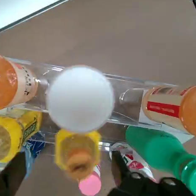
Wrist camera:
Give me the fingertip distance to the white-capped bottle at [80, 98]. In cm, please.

9

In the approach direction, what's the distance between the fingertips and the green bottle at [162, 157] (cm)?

8

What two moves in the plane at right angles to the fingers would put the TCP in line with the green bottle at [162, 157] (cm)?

right: 14 / down: 5

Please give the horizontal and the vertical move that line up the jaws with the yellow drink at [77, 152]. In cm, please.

right: 1 / up: 1

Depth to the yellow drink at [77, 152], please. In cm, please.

14

